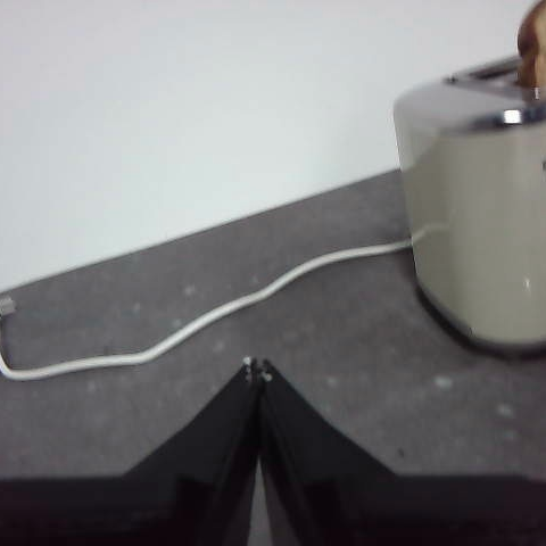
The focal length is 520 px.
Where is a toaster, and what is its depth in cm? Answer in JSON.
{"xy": [507, 162], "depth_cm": 29.1}
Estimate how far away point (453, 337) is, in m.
0.406
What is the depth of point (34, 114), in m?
0.674
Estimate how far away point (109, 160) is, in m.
0.715
